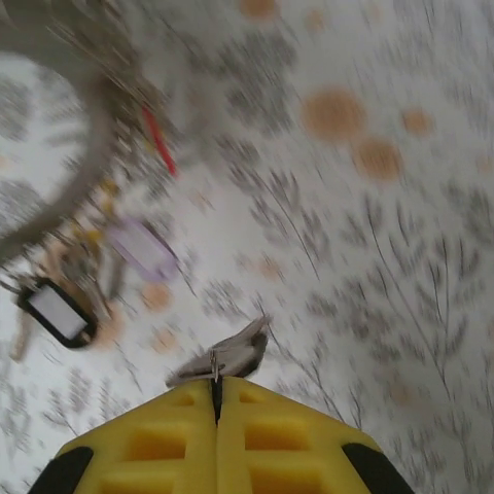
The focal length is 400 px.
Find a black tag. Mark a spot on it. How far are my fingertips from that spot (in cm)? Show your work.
Where the fingertips would meet: at (216, 399), depth ≈ 9.3 cm
Black tag: at (46, 303), depth ≈ 23.6 cm
Forward = object depth - fingertip depth = 23.6 - 9.3 = 14.3 cm
Right of the fingertips ≈ -9.8 cm
Down from the fingertips ≈ -0.2 cm
Total distance = √(forward² + right² + down²) = √(14.3² + (-9.8)² + (-0.2)²) = 17.3 cm
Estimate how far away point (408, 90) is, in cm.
26.4
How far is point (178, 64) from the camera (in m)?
0.284
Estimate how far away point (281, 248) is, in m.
0.242
